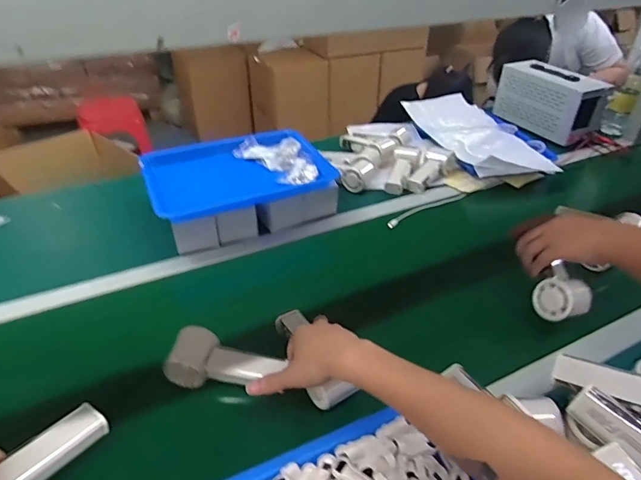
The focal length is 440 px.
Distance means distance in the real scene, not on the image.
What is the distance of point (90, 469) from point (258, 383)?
0.612ft

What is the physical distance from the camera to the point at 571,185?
4.191 feet

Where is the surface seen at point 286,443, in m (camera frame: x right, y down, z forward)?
(-0.043, 0.258, 0.554)

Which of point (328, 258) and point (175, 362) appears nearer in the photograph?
point (175, 362)

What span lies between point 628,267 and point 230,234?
61.3 centimetres

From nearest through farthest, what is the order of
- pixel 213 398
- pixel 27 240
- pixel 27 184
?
1. pixel 213 398
2. pixel 27 240
3. pixel 27 184

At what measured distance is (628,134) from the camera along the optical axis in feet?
4.03

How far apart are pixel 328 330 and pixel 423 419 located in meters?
0.15

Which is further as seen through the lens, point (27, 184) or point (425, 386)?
point (27, 184)

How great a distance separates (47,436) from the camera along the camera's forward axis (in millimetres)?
443

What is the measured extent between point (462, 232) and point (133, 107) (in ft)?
6.41

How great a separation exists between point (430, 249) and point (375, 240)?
0.12 meters

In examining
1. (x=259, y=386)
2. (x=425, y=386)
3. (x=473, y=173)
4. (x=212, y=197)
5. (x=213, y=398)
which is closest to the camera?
(x=425, y=386)

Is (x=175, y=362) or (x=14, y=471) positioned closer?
(x=14, y=471)

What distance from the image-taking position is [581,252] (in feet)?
1.90

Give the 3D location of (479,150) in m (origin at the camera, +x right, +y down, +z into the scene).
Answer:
(0.395, -0.221, 1.070)

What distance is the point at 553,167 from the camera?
1.05 metres

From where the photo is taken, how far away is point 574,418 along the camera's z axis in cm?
44.9

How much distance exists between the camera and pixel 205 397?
55.5 centimetres

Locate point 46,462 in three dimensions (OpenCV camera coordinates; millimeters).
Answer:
(-266, 217, 434)

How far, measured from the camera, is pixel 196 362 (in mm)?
547

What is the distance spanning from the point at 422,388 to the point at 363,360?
0.06 metres

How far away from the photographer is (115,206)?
95.6 cm
